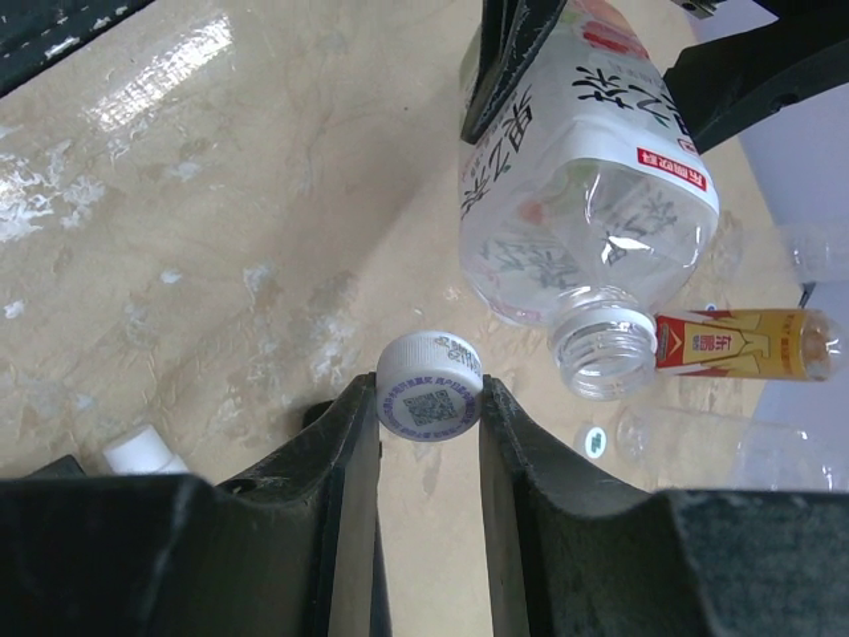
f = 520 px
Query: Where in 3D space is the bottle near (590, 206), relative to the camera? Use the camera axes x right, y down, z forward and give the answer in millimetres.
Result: (46, -36, 155)
